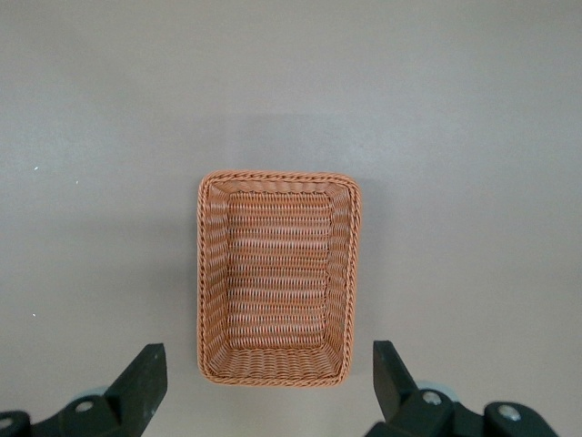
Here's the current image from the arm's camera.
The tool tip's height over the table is 42.4 centimetres.
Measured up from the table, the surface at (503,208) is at 0.0 centimetres.
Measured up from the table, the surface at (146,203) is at 0.0 centimetres.
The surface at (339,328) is 3.3 centimetres above the table.
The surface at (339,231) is 2.3 centimetres above the table.
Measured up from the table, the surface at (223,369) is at 3.7 centimetres.
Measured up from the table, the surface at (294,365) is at 2.3 centimetres.
